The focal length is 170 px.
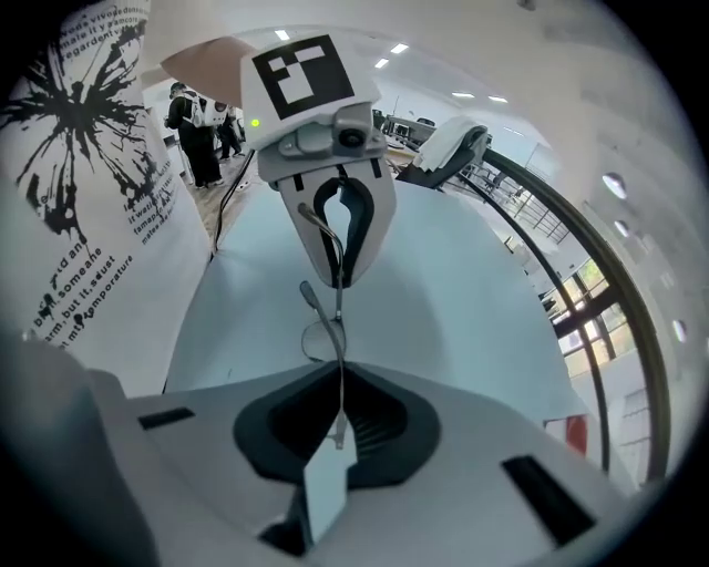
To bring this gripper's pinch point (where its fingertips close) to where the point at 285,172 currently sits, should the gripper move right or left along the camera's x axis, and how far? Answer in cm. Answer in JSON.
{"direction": "left", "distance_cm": 4.2}

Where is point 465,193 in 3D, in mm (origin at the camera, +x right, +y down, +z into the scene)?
(2723, -2071, 3118)

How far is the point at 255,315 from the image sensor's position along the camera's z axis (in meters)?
0.205

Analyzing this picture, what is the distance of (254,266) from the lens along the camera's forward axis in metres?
0.247

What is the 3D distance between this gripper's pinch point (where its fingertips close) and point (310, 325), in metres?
0.112

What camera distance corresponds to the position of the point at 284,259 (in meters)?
0.264

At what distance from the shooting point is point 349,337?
210mm

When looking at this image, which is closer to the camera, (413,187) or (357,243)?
(357,243)

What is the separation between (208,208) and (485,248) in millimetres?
2470

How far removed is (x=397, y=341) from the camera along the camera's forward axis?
21.5 centimetres

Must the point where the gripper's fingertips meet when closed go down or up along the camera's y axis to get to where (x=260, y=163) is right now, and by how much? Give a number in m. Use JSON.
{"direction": "up", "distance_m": 0.147}

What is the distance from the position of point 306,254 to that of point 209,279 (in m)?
0.163

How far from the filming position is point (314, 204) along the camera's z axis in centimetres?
12.7

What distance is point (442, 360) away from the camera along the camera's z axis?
0.679 feet

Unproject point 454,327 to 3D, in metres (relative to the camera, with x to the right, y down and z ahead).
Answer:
(0.174, 0.073, 0.241)

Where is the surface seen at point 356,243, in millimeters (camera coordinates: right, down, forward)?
(7, -35, 144)

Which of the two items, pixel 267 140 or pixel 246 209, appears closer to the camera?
pixel 267 140

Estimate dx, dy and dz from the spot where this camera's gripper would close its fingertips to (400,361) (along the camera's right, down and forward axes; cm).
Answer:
(7.5, 4.9, 9.4)

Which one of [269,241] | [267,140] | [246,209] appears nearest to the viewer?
[267,140]

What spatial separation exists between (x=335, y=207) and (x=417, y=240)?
0.208m

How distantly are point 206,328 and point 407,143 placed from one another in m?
2.333

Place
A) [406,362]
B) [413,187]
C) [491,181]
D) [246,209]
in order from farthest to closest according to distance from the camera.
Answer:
[491,181], [413,187], [246,209], [406,362]

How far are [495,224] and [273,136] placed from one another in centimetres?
462.3

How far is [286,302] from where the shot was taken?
0.223m

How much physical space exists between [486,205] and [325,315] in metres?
4.893

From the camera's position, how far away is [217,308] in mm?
198

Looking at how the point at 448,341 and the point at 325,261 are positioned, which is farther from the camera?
the point at 448,341
